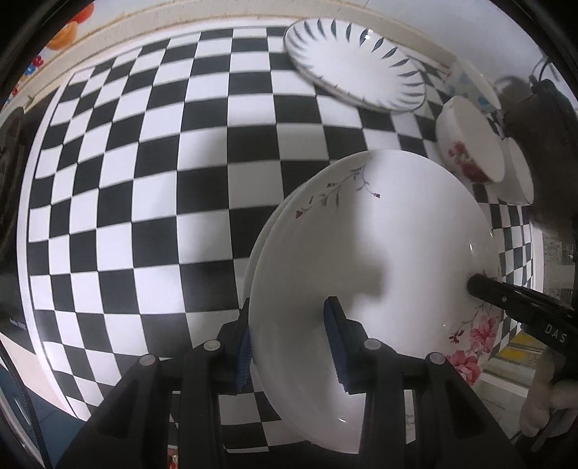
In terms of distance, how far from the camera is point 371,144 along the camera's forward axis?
0.695 feet

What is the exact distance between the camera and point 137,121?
16.9 cm

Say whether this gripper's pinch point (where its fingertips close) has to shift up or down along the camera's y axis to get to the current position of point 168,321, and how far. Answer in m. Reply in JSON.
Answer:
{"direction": "down", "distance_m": 0.035}

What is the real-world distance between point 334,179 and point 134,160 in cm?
19.2

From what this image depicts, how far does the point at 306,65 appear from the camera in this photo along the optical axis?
0.20 meters

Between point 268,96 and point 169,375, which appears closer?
point 169,375

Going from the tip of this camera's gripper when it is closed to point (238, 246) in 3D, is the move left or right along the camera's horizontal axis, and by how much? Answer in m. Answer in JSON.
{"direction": "left", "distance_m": 0.044}

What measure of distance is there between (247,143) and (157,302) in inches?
6.61

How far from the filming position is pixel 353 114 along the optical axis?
21.4cm

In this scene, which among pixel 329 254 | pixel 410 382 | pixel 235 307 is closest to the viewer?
pixel 410 382

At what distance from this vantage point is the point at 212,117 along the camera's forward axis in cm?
18.4

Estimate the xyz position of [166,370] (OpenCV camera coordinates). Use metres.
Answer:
(-0.047, 0.047, 0.064)

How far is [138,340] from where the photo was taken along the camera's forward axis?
6.26 inches

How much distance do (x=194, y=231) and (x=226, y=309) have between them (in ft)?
0.24

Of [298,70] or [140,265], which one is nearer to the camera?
[140,265]

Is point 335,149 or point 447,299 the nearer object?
point 447,299

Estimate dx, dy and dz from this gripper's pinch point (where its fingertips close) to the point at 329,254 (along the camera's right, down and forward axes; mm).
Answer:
(25, -28, 16)

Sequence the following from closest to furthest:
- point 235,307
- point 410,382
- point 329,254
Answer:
point 410,382, point 329,254, point 235,307

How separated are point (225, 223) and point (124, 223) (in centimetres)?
10.2

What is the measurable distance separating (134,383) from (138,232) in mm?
155

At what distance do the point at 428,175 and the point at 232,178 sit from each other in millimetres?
163

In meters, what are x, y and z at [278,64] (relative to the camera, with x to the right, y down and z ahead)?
(-0.017, -0.217, 0.201)

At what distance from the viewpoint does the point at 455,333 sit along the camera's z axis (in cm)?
15.8

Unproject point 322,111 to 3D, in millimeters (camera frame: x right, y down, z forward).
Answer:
(32, -142, 206)

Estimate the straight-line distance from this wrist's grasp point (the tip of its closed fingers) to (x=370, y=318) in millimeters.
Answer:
73

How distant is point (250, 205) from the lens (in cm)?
18.7

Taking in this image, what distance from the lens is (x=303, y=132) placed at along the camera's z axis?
0.656 ft
